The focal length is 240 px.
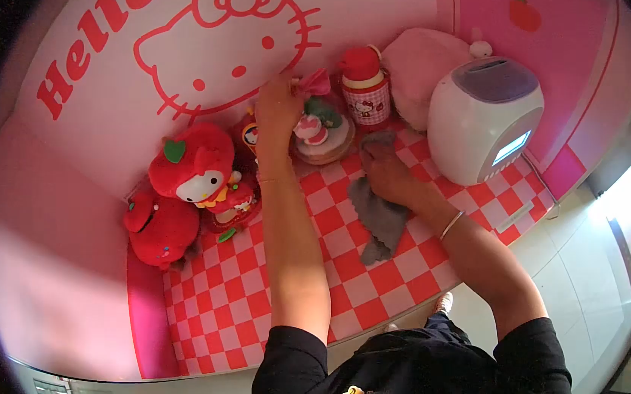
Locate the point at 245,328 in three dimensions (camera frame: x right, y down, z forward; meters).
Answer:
(-0.132, 0.238, 0.366)

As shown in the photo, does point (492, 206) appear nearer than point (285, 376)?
No

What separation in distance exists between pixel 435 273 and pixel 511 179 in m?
0.237

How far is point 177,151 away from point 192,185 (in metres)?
0.080

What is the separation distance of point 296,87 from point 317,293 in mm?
295

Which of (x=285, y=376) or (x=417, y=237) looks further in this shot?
(x=417, y=237)

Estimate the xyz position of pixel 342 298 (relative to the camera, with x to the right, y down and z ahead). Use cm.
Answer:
(4.1, 16.1, 34.5)

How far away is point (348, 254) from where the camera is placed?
0.371 metres

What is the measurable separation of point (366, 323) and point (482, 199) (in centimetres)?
28.6

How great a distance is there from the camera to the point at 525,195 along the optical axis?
11.83 inches

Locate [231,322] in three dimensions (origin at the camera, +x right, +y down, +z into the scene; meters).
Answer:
(-0.165, 0.235, 0.377)

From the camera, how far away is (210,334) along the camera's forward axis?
378 mm

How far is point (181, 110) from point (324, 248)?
369 mm

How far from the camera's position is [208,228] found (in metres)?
0.490

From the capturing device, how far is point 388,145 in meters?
0.410

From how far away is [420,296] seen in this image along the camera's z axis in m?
0.304

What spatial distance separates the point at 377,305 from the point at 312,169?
0.285 metres

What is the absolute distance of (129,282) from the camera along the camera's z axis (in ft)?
1.373

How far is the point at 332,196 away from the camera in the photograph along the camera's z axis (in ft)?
1.407

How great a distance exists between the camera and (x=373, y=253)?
0.356m
